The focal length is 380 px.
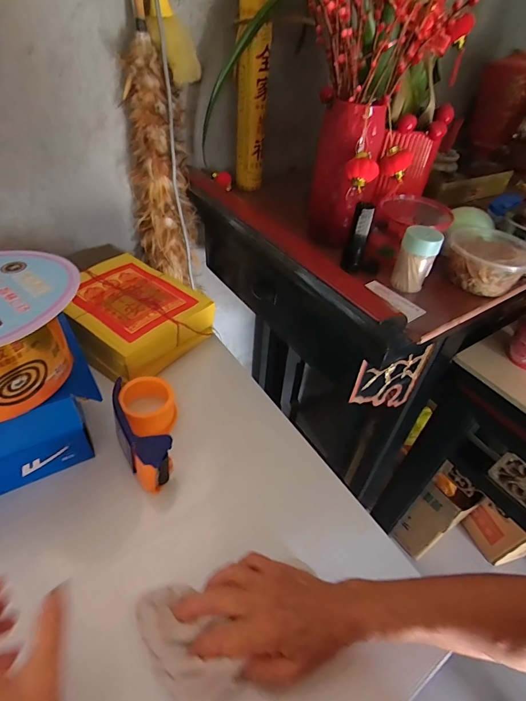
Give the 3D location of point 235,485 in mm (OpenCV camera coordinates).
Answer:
(-35, 175, 490)

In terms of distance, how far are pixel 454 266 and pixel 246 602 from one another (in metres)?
0.49

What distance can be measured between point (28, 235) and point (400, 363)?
26.44 inches

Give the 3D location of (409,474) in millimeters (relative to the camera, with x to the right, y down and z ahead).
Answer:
(369, 314, 954)

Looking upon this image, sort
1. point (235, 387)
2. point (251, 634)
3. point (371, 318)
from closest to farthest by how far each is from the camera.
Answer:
point (251, 634) → point (371, 318) → point (235, 387)

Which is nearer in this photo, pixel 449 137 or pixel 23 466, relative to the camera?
pixel 23 466

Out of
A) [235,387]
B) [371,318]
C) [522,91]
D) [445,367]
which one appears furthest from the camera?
[522,91]

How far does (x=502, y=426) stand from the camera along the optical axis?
709mm

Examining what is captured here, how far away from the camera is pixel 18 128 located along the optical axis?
573 millimetres

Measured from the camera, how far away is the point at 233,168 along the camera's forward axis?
773 mm

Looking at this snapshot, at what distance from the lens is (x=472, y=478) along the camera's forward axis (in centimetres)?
80.6

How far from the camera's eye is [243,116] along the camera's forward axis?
2.280 feet

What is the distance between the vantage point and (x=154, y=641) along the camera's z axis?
1.096 feet

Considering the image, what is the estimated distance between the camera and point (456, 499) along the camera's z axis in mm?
1047

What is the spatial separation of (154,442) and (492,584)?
1.153 ft

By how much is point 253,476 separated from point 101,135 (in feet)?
1.97

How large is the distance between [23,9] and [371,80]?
46.4 cm

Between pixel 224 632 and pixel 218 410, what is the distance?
0.958 feet

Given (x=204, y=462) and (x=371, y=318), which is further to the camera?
(x=204, y=462)

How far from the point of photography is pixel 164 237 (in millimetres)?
729

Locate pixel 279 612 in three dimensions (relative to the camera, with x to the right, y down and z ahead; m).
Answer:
(0.014, 0.223, 0.321)

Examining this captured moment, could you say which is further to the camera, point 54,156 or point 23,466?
point 54,156

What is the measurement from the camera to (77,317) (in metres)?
0.56
